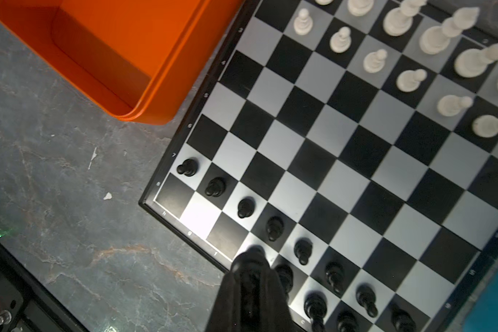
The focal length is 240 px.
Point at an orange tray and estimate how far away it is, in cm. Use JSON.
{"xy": [124, 22], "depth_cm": 26.3}
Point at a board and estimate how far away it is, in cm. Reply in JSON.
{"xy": [409, 198], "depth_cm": 19.9}
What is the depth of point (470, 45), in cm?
19.0
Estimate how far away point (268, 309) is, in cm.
7.2
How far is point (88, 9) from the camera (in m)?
0.27
